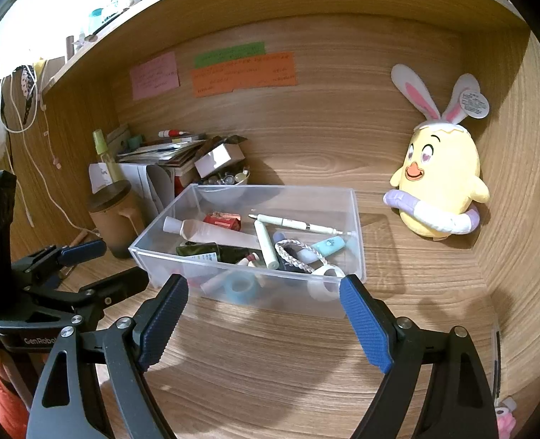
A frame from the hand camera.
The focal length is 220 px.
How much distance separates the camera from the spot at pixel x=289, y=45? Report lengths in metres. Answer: 0.289m
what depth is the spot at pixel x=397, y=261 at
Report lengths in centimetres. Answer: 26.6cm
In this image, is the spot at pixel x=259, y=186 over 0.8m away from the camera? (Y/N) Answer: N
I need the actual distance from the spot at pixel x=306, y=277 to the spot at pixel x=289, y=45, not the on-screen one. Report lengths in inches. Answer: 14.3in
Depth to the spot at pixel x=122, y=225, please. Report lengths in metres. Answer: 0.291m
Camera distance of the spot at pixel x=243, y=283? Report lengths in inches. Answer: 8.2in
